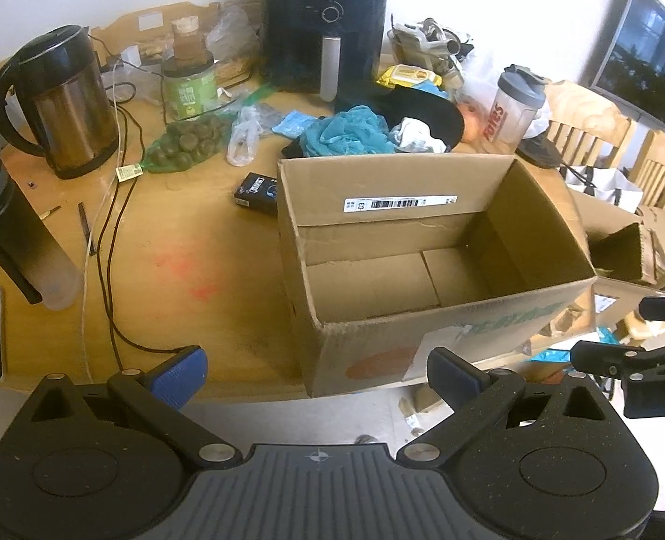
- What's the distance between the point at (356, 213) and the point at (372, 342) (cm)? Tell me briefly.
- ~16.1 cm
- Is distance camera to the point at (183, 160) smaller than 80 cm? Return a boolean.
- True
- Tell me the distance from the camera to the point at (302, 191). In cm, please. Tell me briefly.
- The point at (302, 191) sits about 31.3 cm away.
